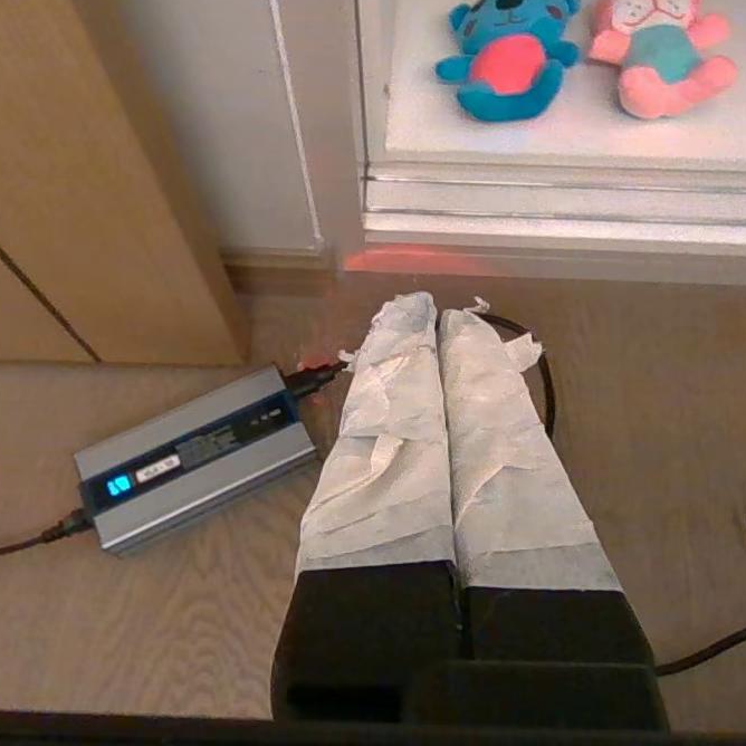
How big is the grey charger box along its longest side? In cm, please. Digits only.
Answer: 22.1
Set the gripper width for the grey charger box: how wide is it? In cm, please. Digits only.
Answer: 10.9
